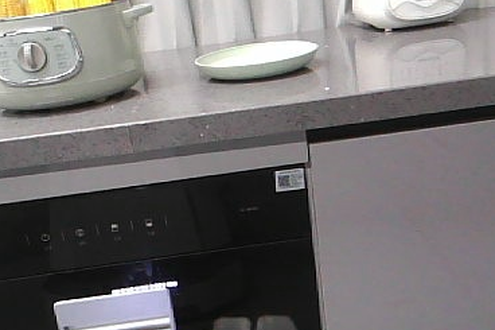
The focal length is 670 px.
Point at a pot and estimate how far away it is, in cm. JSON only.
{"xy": [73, 55], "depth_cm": 92.1}
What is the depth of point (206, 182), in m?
0.902
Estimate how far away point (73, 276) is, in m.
0.944
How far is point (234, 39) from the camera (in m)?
1.459
